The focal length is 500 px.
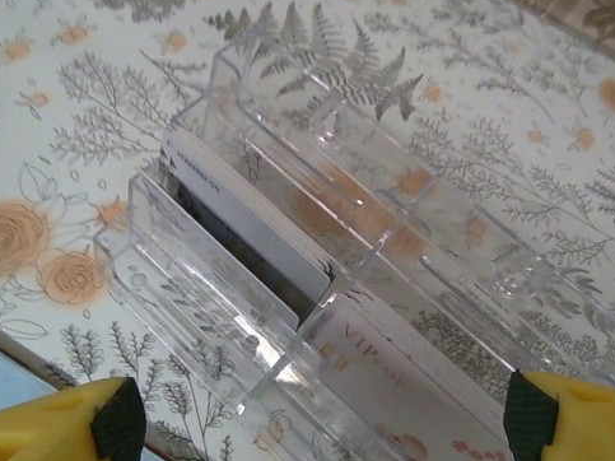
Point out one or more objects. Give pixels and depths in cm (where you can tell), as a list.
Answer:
- card holder (273, 343)
- tray (470, 234): 29.8 cm
- credit cards (247, 222): 19.8 cm

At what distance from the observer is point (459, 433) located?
178 mm

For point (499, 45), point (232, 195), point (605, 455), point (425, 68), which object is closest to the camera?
point (605, 455)

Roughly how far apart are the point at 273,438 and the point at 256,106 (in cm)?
19.2

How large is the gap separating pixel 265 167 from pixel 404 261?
0.319 feet

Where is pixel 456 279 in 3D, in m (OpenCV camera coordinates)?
(0.085, 0.028, 0.283)

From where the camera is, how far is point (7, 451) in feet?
0.241

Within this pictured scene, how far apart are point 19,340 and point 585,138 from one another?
1.233 feet

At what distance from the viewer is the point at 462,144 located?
330 mm

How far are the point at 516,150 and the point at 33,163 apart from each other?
0.300 meters

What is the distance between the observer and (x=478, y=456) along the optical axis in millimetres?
177

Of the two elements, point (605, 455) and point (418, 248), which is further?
point (418, 248)

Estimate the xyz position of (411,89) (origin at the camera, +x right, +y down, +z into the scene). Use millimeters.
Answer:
(74, -99, 345)

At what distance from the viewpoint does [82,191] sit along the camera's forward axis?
0.267 metres

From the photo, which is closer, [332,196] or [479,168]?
[332,196]

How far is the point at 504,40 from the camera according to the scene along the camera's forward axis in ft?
1.277

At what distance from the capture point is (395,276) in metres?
0.276

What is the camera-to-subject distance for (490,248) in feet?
0.971
